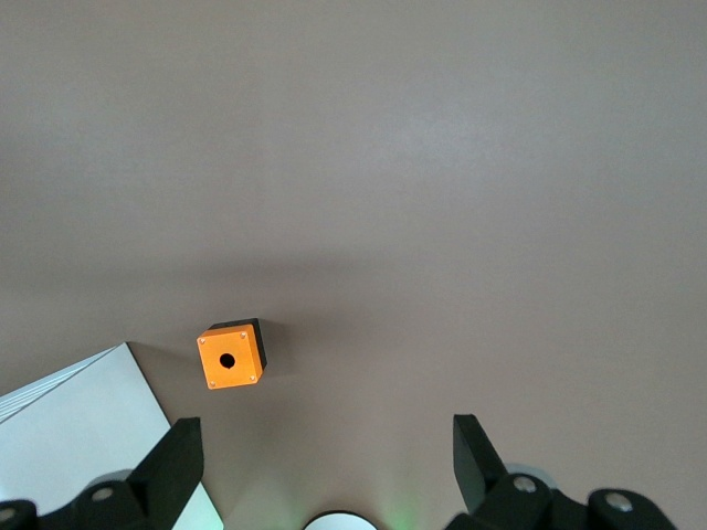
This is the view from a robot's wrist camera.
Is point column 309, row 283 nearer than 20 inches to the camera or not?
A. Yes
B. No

B

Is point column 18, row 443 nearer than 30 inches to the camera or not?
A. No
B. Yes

B

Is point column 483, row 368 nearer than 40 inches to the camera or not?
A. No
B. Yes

B

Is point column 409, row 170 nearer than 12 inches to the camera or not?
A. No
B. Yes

A

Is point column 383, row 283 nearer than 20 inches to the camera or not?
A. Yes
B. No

B

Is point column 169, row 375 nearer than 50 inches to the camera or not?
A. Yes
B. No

A

